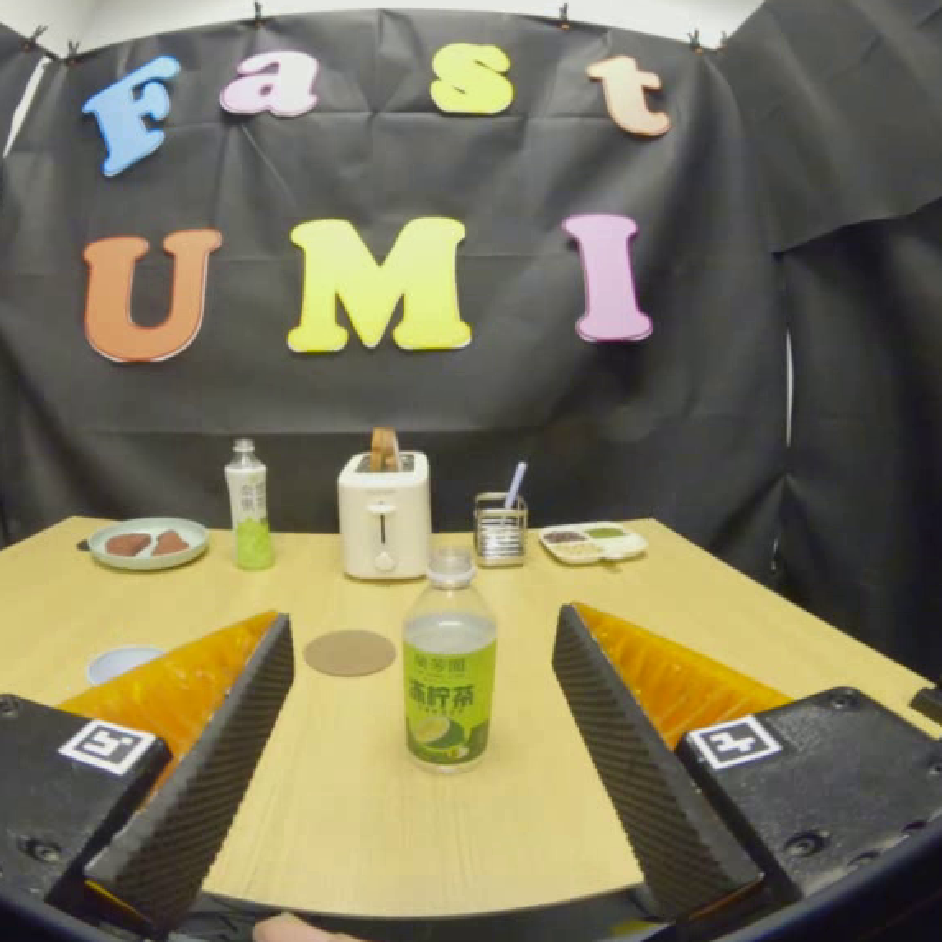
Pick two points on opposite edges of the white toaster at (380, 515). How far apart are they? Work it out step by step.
Real size ≈ 12.0 cm
Opposite edges: (340, 517), (430, 514)
Apparent size = sqrt((430 - 340)^2 + (517 - 514)^2) = 90 px
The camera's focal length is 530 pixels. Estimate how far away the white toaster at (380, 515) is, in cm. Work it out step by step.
Distance = focal length * real size / apparent size = 530 * 12.0 / 90 = 70.7 cm
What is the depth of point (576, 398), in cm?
98.8
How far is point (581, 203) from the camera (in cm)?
100.5
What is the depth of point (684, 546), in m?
0.751
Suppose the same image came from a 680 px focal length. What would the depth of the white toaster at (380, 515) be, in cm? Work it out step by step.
Distance = focal length * real size / apparent size = 680 * 12.0 / 90 = 90.7 cm
